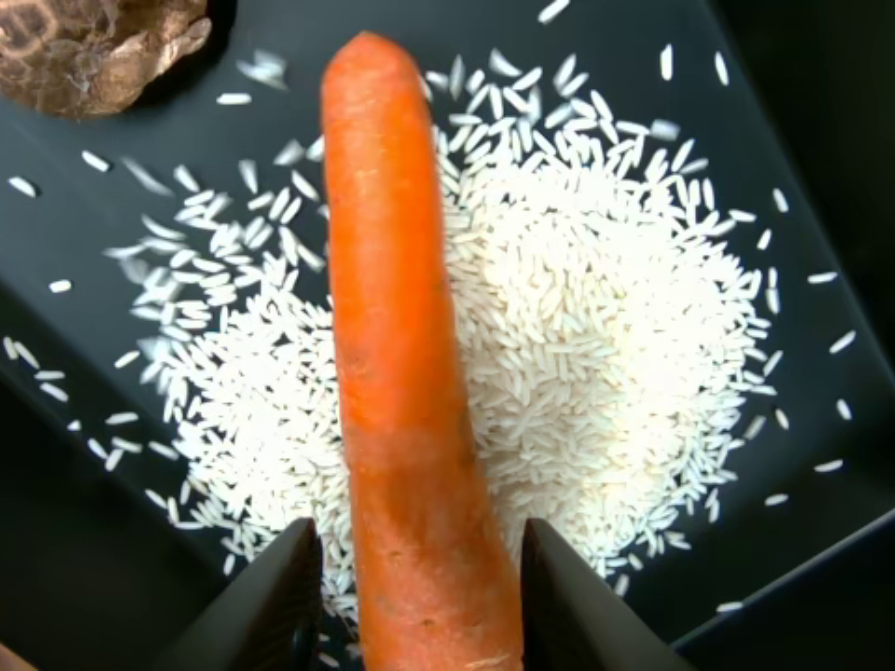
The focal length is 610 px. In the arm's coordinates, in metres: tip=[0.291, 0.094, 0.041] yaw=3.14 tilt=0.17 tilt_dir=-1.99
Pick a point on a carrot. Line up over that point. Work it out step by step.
Carrot: at (439, 586)
Where the gripper would land: (414, 485)
Gap right in the picture ≈ 0.005 m
Gap up in the picture ≈ -0.020 m
Picture right, in the arm's axes = (cos(yaw), sin(yaw)) = (cos(3.14), sin(3.14)) = (-1.000, 0.002)
Picture up, in the arm's axes = (-sin(yaw), cos(yaw)) = (-0.002, -1.000)
Move = gap right · picture right + gap up · picture up = 0.005 · (-1.000, 0.002) + (-0.020) · (-0.002, -1.000) = (-0.005, 0.020) m
Target = tip + move = (0.291, 0.094) + (-0.005, 0.020) = (0.286, 0.114) m
Distance to move = √((-0.005)² + 0.020²) = 0.021 m
Lined up already (within 0.02 m)? 0.021 ≥ 0.02, so no
